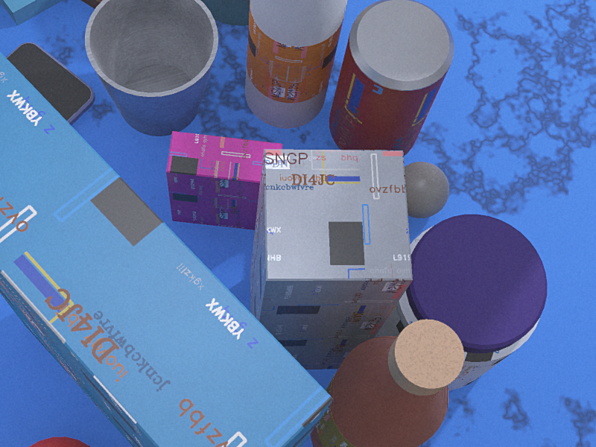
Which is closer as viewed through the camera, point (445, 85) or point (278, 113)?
point (278, 113)

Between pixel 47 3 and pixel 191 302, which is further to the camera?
pixel 47 3

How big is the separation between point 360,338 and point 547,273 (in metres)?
0.187

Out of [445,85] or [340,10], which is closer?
[340,10]

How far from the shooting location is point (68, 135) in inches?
14.04

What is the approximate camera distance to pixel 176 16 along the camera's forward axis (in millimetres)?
646

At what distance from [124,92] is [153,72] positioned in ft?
0.327

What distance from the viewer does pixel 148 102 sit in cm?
60.6

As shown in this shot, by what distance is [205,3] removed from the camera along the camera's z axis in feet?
2.307

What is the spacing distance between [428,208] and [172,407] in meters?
0.355

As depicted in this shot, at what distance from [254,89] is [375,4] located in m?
0.114

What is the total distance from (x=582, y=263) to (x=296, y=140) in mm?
223

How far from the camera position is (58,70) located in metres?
0.682

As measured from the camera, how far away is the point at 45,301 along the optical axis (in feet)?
1.095

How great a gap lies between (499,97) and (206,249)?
251 millimetres

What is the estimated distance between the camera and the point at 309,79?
2.051 ft

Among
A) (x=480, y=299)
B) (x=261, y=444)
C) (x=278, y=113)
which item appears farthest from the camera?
(x=278, y=113)

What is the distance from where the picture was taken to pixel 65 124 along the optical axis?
1.175 feet

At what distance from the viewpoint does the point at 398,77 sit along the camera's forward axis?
1.876ft

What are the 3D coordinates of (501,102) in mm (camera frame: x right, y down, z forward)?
(154, -92, 712)

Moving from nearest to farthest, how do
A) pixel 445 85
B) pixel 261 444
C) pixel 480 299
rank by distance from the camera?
pixel 261 444 < pixel 480 299 < pixel 445 85

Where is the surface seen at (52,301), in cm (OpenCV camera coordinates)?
(-8.7, 2.8, 33.4)

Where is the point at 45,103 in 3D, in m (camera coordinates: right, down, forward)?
(-0.097, -0.046, 0.360)
